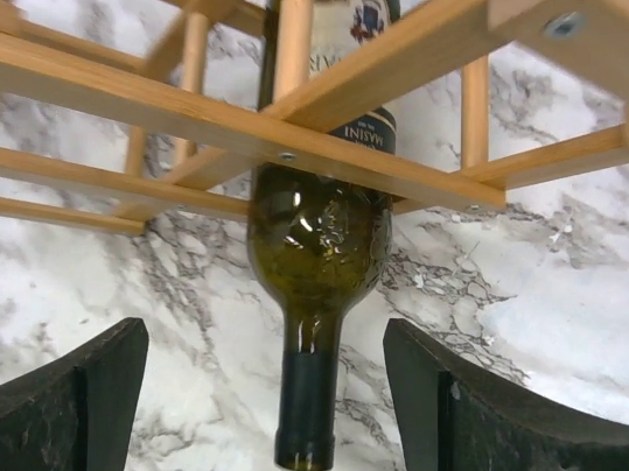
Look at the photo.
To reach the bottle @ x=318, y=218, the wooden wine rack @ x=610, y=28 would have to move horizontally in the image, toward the left.
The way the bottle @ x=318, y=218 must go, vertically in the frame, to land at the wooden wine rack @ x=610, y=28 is up.
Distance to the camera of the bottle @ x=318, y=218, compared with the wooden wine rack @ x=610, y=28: farther.
